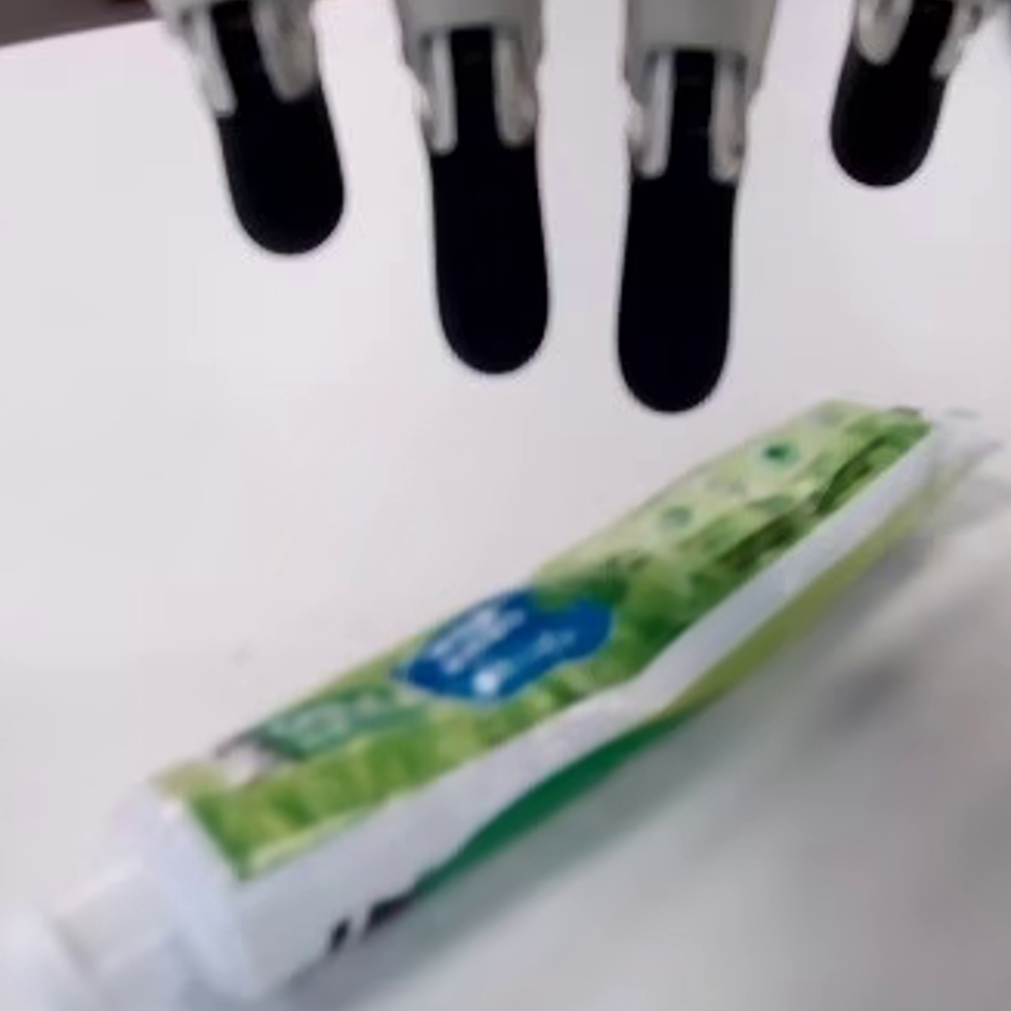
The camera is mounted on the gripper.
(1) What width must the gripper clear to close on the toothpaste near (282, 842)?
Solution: 2.6 centimeters, roughly.
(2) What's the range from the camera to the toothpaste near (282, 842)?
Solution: Estimated at 13.0 centimeters.
